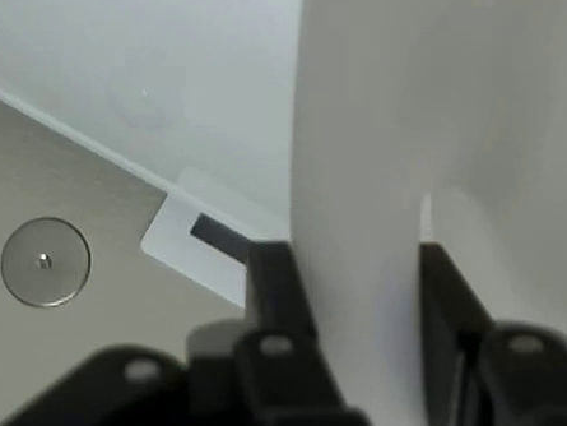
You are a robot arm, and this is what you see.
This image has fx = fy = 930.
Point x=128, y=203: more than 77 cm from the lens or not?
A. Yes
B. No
A
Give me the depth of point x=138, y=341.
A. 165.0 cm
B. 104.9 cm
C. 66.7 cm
B
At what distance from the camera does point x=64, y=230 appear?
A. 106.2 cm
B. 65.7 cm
A
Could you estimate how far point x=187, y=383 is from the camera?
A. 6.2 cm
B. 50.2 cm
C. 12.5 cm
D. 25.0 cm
C
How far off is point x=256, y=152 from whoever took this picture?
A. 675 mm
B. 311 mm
A
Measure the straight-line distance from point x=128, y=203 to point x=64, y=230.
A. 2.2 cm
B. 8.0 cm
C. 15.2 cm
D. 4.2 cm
B
